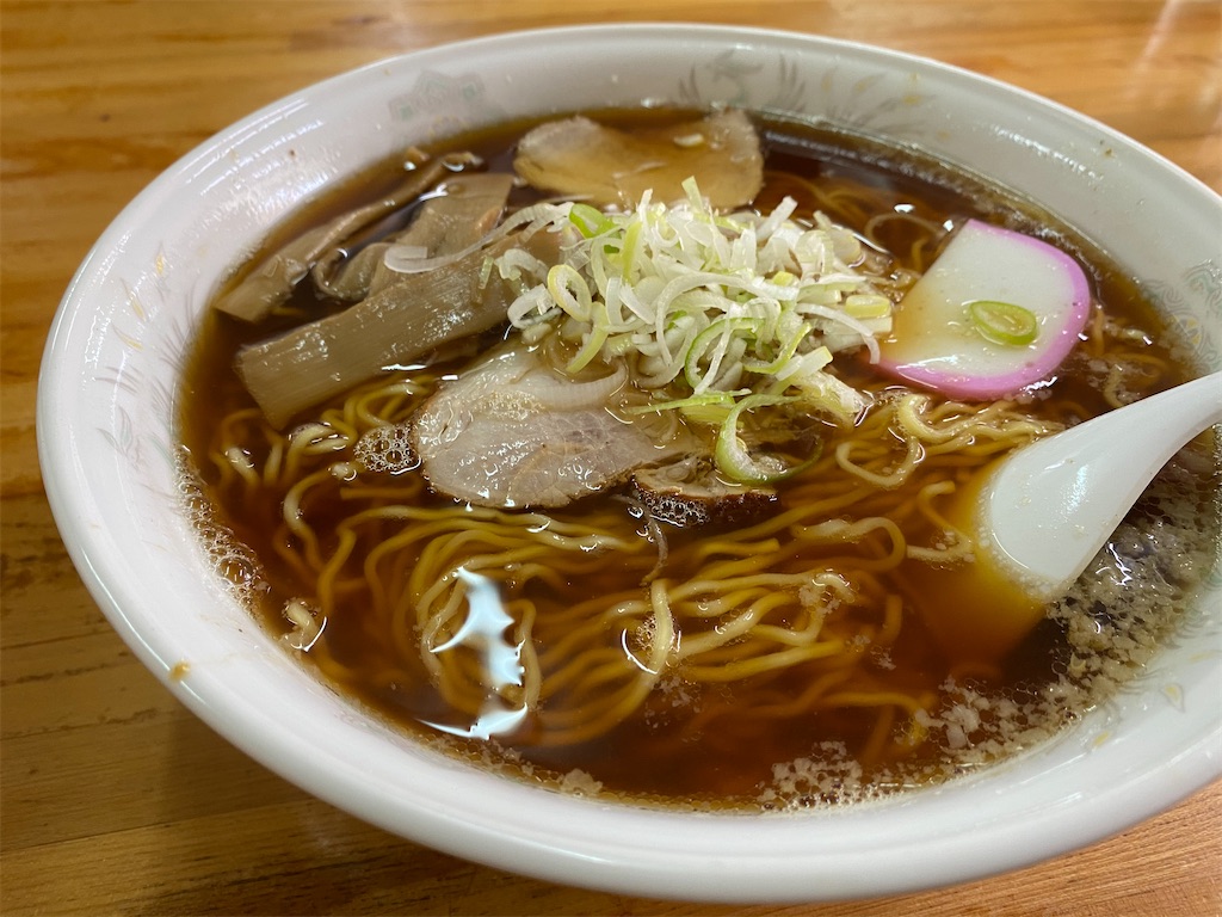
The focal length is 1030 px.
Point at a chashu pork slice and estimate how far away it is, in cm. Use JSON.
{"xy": [529, 435], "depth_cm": 18.2}
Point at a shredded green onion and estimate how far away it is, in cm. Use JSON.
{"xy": [708, 307], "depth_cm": 18.3}
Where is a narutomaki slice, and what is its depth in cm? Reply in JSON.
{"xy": [988, 315], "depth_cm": 19.7}
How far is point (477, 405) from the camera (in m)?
0.184
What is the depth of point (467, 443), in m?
0.181
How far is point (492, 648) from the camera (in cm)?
15.7
